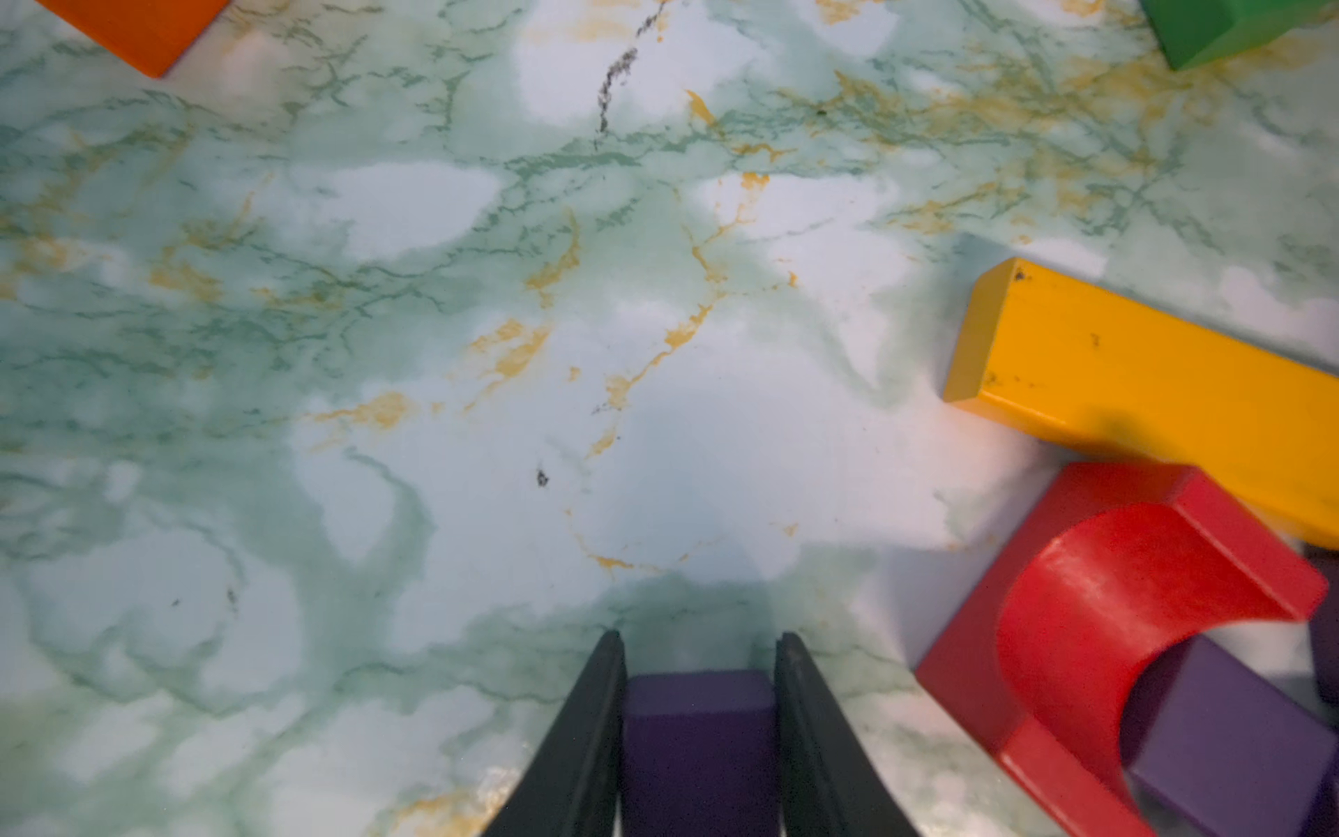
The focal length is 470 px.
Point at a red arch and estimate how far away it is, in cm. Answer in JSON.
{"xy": [1086, 580], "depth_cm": 9.2}
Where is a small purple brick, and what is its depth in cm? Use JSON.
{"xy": [699, 747], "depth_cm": 8.3}
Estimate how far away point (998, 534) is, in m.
0.11
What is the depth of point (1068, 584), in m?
0.09
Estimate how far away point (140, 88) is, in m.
0.11
